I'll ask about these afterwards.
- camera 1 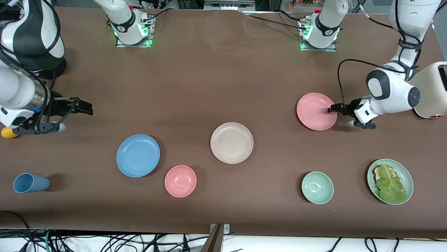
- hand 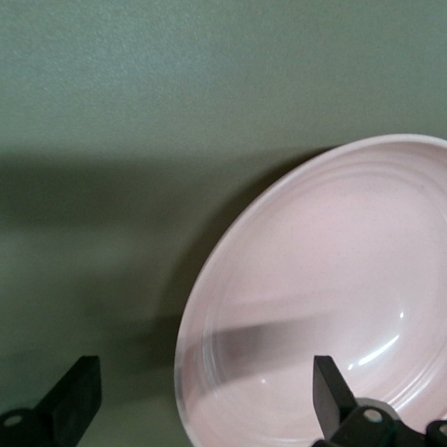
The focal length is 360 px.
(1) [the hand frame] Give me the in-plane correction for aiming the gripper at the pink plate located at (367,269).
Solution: 8.4cm to the right, 3.7cm up
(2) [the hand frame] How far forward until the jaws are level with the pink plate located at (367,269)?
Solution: approximately 3.3cm
